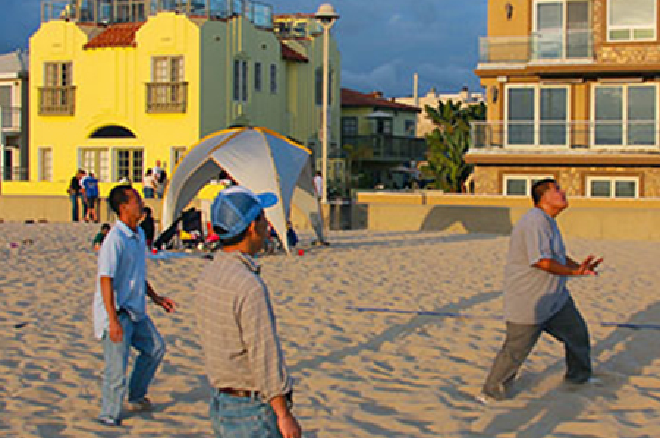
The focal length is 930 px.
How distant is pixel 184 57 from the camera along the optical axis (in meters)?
38.3

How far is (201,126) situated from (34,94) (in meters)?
8.62

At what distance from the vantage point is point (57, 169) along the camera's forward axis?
134 ft

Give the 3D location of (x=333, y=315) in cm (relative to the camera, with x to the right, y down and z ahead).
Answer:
(5, 111, 1078)

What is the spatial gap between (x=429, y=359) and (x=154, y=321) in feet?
10.9

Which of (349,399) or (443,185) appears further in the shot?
(443,185)

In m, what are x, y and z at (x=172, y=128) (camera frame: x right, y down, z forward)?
(-6.46, -3.75, 38.63)

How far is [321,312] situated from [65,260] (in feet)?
23.3

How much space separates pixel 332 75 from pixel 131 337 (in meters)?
41.4

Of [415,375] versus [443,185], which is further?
[443,185]

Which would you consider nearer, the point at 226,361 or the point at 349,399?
the point at 226,361

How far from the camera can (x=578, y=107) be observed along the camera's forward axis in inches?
1221

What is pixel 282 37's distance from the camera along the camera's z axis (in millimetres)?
45784

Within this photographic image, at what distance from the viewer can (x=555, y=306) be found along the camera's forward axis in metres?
7.00

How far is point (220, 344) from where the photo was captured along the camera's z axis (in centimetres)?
381

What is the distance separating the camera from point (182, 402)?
23.7 ft

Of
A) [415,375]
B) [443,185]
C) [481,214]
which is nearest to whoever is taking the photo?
[415,375]

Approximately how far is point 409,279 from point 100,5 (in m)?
32.2

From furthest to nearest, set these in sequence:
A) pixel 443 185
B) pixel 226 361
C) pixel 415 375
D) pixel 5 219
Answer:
pixel 443 185, pixel 5 219, pixel 415 375, pixel 226 361

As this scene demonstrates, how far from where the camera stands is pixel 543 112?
31.6m

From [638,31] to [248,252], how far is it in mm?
28191

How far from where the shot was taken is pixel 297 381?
7802 millimetres

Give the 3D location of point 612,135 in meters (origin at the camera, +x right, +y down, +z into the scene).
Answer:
(9.34, -2.75, 30.05)
